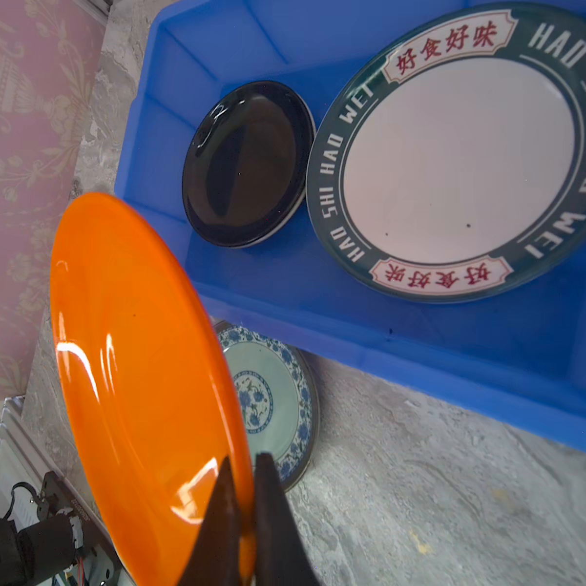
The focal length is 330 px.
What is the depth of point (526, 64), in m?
0.20
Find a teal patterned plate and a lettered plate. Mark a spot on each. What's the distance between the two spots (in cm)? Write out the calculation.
Teal patterned plate: pixel (269, 371), depth ≈ 30.9 cm
Lettered plate: pixel (477, 143), depth ≈ 21.7 cm
Difference across the image ≈ 20.9 cm
Depth difference = 30.9 - 21.7 = 9.2 cm
Distance = √(difference across the image² + depth difference²) = √(20.9² + 9.2²) = 22.8 cm
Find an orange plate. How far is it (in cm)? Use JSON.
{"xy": [149, 389], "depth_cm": 13.8}
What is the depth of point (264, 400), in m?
0.31
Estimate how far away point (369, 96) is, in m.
0.26
